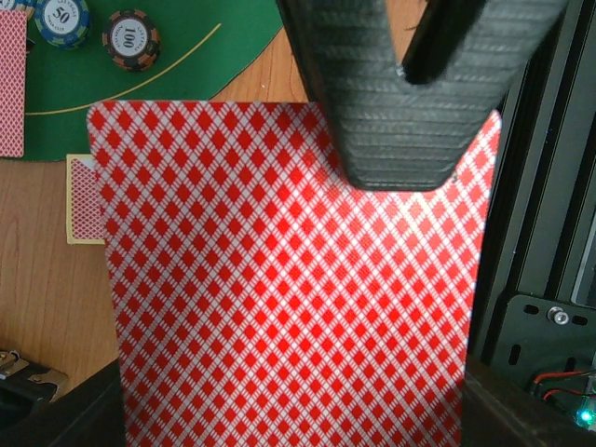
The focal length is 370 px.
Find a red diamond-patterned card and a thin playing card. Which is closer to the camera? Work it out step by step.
Red diamond-patterned card: at (292, 303), depth: about 6.4 cm
Thin playing card: at (84, 218), depth: about 25.9 cm
Comparison: 6.4 < 25.9
Closer: red diamond-patterned card
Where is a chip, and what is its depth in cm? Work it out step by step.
Position in the image: (131, 39)
Edge pixels: (109, 53), (155, 26)
Span in the image = sqrt((155 - 109)^2 + (53 - 26)^2) = 53 px
Physical span: about 3.8 cm
Depth = focal length * physical span / span in the image = 370 * 3.8 / 53 = 26.5 cm
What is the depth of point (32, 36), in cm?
27.1
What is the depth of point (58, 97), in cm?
27.3
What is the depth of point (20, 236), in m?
0.283
